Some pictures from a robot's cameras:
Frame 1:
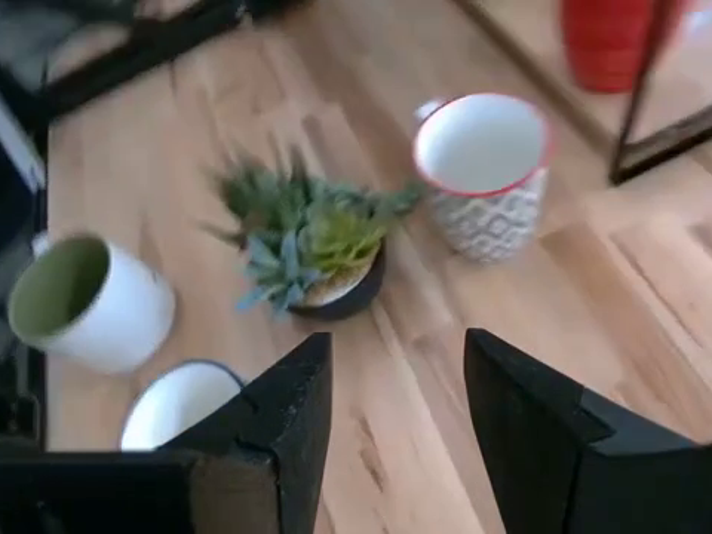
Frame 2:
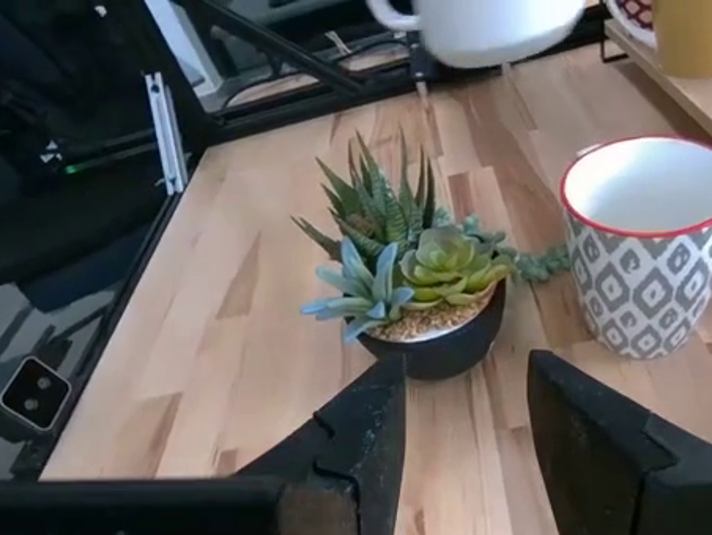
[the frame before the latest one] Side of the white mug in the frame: left.
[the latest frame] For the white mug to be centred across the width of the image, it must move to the left.
